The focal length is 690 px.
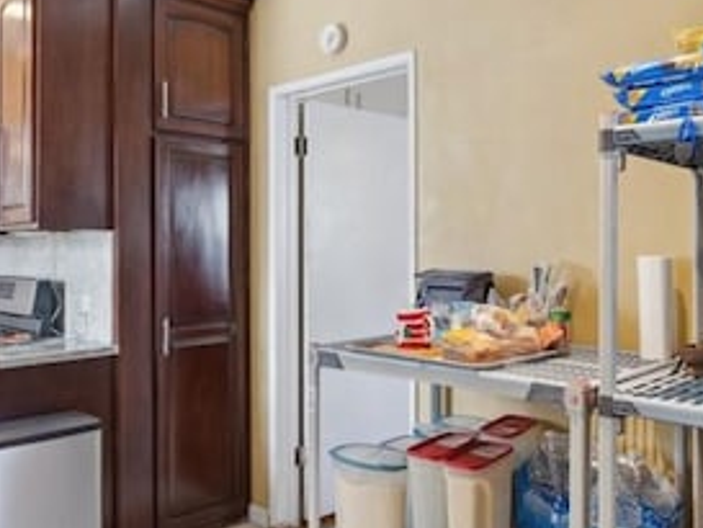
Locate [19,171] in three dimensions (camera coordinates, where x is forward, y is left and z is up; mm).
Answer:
(2838, 1346, 377)

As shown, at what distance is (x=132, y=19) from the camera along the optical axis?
293 centimetres

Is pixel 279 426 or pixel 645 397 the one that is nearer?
pixel 645 397

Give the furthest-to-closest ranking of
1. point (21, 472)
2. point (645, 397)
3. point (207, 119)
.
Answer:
point (207, 119)
point (21, 472)
point (645, 397)

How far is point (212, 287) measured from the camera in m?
3.18

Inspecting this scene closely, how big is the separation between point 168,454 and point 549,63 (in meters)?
2.23

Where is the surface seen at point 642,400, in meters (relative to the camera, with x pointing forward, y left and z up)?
(1.38, -0.58, -0.27)

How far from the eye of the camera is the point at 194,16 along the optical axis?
3123 millimetres

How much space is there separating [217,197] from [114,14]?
876 millimetres

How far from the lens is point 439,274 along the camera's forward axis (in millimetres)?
2313

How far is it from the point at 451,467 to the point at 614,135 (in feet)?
3.07

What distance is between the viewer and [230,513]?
3.27 metres

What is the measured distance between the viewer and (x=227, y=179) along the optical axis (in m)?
3.25

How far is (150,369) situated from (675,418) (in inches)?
88.1

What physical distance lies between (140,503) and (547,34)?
243 cm

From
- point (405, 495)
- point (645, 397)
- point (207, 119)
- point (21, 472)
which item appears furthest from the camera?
point (207, 119)

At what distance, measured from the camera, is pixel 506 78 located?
228cm

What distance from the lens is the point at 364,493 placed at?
2.01 meters

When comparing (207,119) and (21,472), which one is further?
(207,119)

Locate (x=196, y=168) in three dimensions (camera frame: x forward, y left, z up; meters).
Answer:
(3.15, 0.70, 0.43)

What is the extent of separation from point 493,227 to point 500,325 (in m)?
0.54

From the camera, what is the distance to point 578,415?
1.44 meters

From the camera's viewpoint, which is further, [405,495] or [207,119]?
[207,119]
